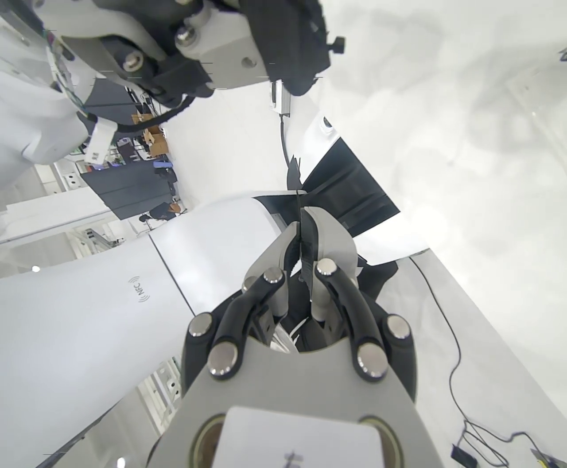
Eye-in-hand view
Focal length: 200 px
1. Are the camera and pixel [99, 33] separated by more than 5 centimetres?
yes
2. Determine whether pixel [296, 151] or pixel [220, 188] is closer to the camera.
pixel [296, 151]
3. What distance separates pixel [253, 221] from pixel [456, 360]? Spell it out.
one hundred thirty-three centimetres
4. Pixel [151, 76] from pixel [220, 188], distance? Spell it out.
two hundred eighty-eight centimetres
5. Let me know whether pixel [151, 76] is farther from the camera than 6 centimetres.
yes
